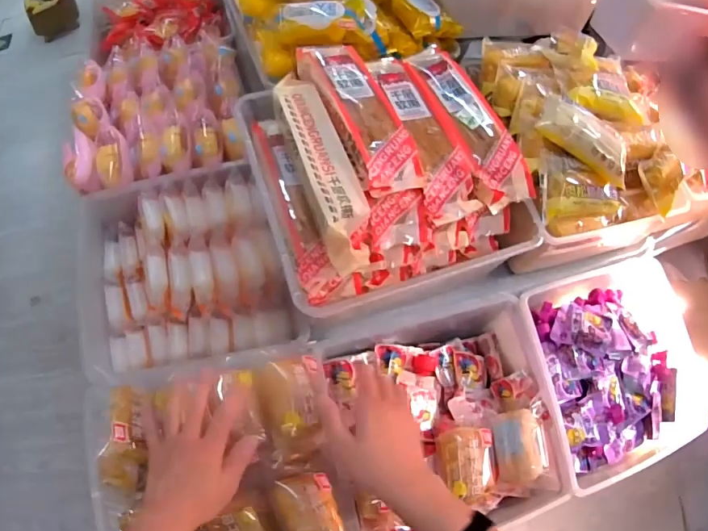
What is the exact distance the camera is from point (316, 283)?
0.527m

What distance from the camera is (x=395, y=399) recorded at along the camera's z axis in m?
0.500

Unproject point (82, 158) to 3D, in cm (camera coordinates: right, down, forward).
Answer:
(-39.5, -15.9, 64.0)

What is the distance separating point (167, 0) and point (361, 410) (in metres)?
0.974

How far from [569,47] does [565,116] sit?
0.147 meters

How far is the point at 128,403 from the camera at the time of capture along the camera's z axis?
0.510 m

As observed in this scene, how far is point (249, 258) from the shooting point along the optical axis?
2.134 feet

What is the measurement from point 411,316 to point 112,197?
1.523 feet

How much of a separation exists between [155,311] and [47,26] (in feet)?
6.790

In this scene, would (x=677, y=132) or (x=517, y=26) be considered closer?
(x=517, y=26)

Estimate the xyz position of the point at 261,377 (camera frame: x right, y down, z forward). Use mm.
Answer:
(-100, 125, 534)

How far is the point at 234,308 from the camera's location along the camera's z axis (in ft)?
2.271

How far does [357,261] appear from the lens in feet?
1.582

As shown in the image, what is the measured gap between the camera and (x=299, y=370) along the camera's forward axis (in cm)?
53.8

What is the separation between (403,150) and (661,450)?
2.084 ft

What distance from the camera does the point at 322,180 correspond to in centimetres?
48.1

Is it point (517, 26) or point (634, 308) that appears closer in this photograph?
point (517, 26)

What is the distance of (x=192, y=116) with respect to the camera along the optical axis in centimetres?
70.1

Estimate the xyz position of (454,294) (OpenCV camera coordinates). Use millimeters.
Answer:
(138, 40, 671)

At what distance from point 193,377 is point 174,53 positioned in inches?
22.55
